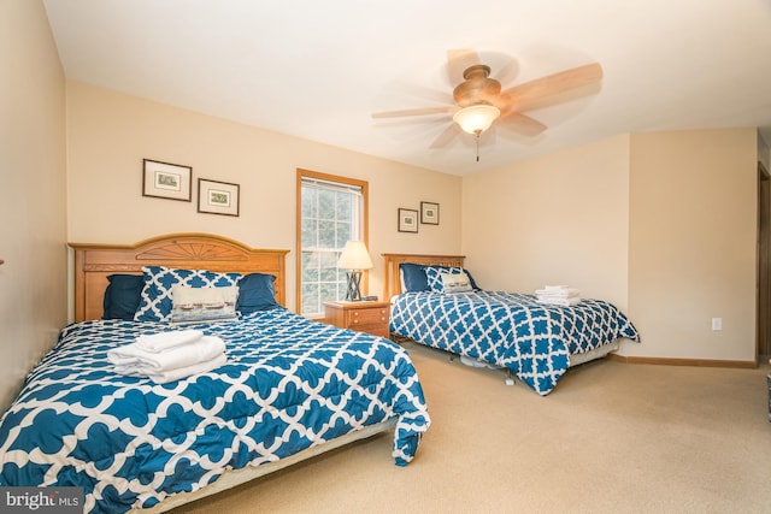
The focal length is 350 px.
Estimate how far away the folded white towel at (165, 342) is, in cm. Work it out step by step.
Edge pixels: (134, 344), (203, 334)
Real size ≈ 28.7 cm
Apparent size = √((203 − 134)² + (344 − 334)²) = 70 px
Distance from the camera = focal length × real size ÷ apparent size = 350 × 28.7 ÷ 70 = 143.5 cm
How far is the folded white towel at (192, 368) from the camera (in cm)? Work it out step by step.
Edge pixels: (153, 381), (227, 359)
Real size ≈ 30.8 cm
Apparent size = √((227 − 153)² + (381 − 359)²) = 77 px
Distance from the camera = focal length × real size ÷ apparent size = 350 × 30.8 ÷ 77 = 140.0 cm
